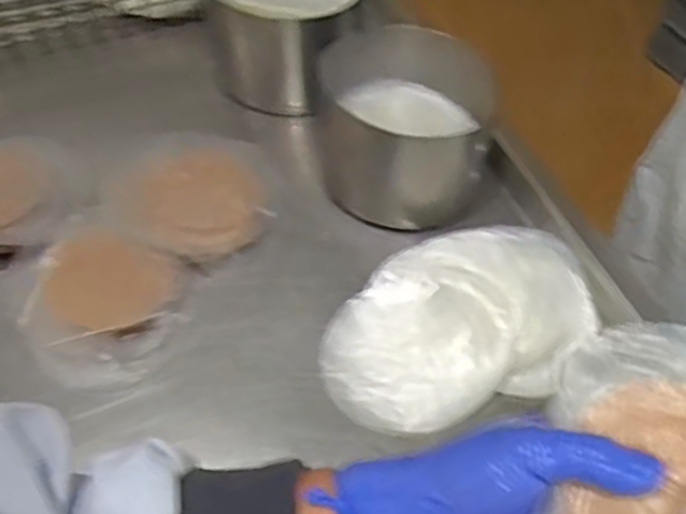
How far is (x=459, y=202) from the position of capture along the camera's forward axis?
2.118 ft

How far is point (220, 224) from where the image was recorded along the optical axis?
0.594m

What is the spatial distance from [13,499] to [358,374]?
0.286 m

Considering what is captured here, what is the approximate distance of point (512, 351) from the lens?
0.523 meters

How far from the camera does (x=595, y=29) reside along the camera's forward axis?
6.601 feet

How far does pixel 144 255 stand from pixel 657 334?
1.316 ft

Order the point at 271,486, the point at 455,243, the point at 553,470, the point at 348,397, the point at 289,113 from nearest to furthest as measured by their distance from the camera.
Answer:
1. the point at 553,470
2. the point at 271,486
3. the point at 348,397
4. the point at 455,243
5. the point at 289,113

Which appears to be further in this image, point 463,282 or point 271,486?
point 463,282

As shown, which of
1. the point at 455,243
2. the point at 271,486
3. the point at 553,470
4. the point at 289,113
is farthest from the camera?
the point at 289,113

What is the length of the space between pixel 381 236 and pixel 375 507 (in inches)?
13.31

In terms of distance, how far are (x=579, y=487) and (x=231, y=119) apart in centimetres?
61.7

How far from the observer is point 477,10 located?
1814 mm

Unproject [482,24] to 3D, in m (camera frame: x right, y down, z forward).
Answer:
(0.352, -0.575, 1.774)

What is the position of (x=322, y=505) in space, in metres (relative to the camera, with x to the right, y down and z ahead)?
(-0.009, 0.110, 0.305)

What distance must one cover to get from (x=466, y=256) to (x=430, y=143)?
0.095 m

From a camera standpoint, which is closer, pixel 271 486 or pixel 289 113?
pixel 271 486

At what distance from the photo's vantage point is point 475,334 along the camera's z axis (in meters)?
0.535

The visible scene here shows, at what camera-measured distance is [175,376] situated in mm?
550

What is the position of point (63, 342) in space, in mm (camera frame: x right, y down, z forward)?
(-195, 63, 531)

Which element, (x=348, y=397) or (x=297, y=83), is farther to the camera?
(x=297, y=83)

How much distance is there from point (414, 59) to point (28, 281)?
0.363 meters

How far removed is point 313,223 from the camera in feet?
2.059

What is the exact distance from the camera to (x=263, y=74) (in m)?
0.740
